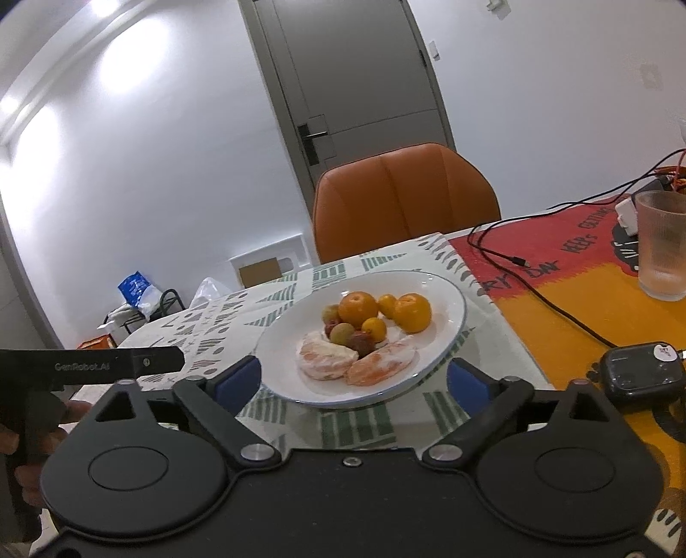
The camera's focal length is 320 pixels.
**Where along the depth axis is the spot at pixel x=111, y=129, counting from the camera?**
1.422 m or so.

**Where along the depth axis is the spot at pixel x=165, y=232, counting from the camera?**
1.717 m or so.

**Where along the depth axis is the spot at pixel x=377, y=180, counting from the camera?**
0.795 m or so.

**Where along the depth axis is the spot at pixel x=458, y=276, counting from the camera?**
0.361 m or so.

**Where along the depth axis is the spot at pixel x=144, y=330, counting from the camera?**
0.582 m or so.

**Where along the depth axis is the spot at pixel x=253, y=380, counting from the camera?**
0.122 m or so.

